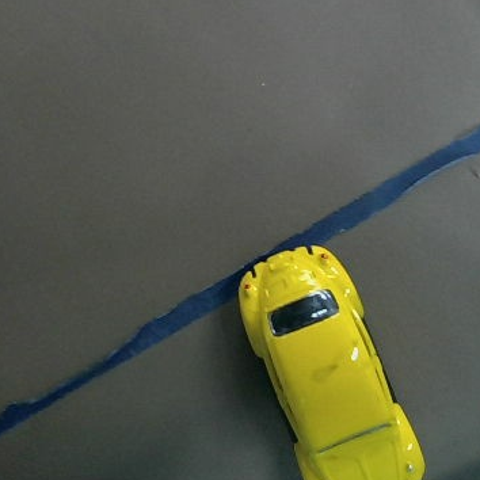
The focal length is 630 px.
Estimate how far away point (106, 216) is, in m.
0.264
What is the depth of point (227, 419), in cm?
26.5
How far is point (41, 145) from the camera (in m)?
0.263
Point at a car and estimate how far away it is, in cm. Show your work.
Pixel: (358, 454)
Edge pixels: (277, 398), (379, 358)
Span in the image = √((379 − 277)² + (398 − 358)²) = 110 px
True span ≈ 4.1 cm
Distance = focal length × true span / span in the image = 630 × 4.1 / 110 = 23.5 cm
